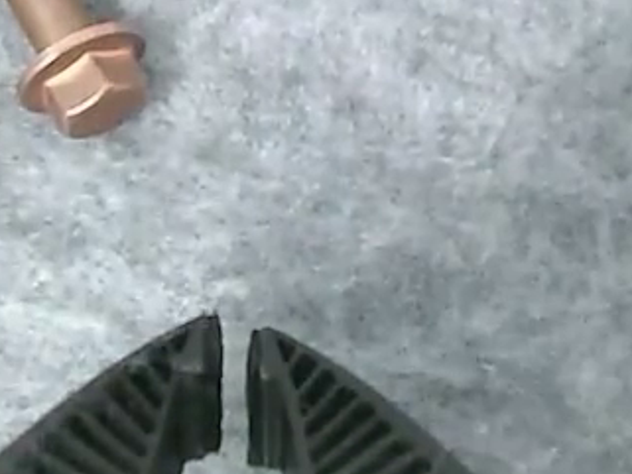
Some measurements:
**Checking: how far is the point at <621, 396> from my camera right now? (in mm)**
140 mm

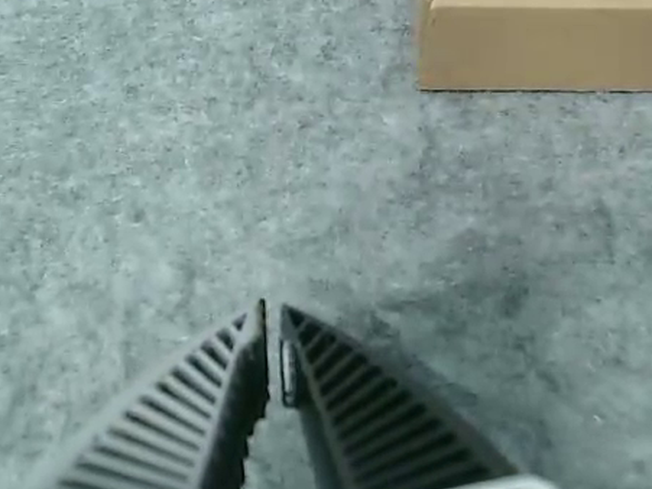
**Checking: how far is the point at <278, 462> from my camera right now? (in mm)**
165 mm

